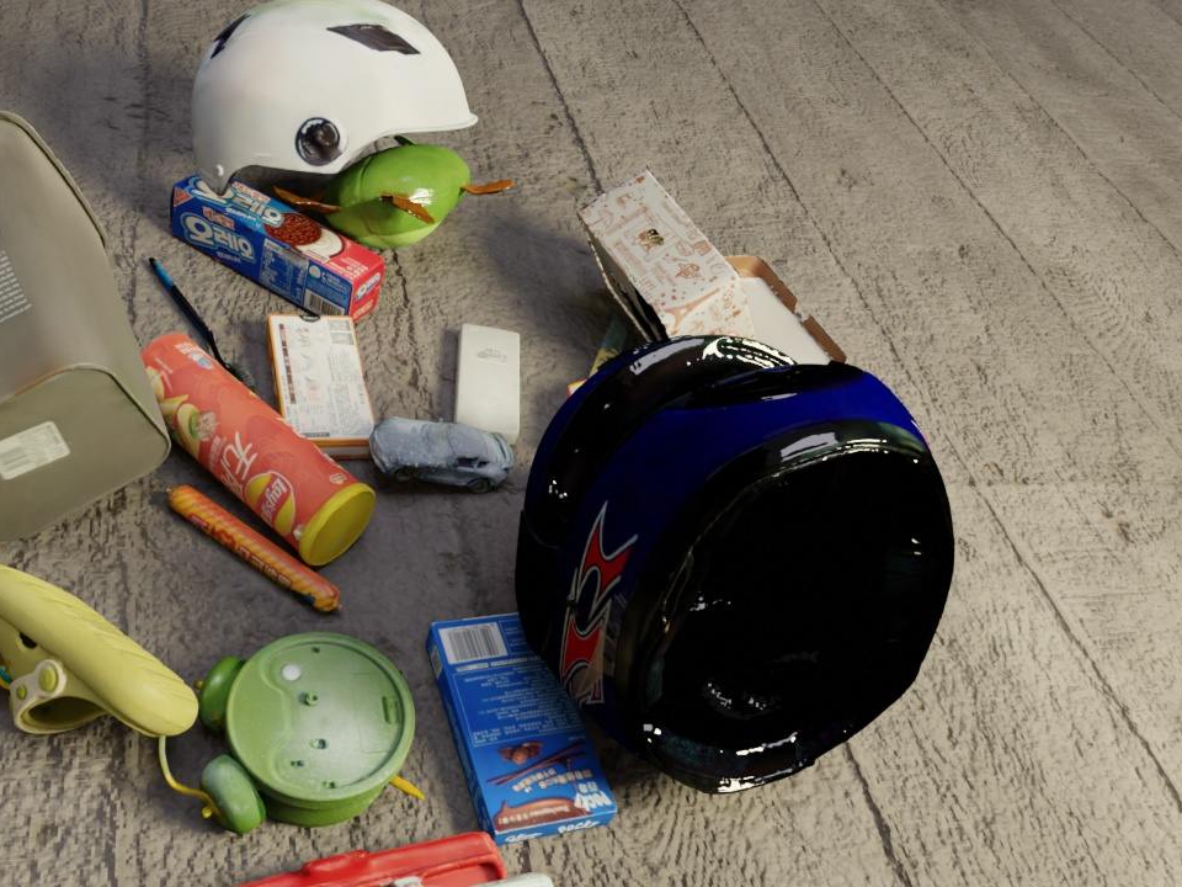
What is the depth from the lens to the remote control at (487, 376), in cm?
99.0
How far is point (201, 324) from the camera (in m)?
0.977
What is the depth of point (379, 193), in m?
1.024
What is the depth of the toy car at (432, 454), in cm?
90.0
